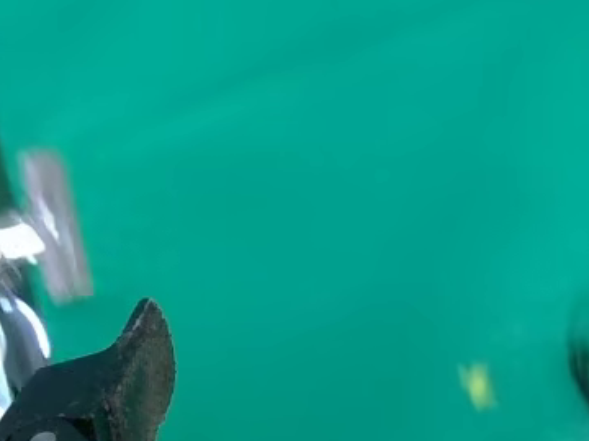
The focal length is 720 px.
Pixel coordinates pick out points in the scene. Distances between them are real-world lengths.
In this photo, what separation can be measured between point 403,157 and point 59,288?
164 mm

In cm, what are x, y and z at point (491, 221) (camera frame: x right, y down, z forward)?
(8.8, 0.0, 31.4)

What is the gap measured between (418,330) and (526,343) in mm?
46

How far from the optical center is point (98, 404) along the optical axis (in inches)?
4.31

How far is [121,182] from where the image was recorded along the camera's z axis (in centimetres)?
33.7

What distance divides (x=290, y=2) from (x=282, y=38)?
2.1 cm

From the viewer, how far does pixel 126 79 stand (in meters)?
0.357

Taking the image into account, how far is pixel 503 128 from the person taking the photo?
1.081 ft

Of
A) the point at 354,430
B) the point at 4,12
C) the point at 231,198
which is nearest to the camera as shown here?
the point at 354,430

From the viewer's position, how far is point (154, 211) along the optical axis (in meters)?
0.330

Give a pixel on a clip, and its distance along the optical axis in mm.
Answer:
[23, 237], 334 mm

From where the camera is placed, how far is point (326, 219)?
0.320m

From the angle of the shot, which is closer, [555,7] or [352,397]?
[352,397]

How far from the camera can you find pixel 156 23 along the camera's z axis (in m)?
0.366

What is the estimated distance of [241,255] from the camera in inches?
12.52

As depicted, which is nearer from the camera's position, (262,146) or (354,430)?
(354,430)

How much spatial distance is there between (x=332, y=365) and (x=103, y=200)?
12.9 centimetres

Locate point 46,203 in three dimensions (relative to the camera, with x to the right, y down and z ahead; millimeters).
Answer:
(-113, -7, 338)
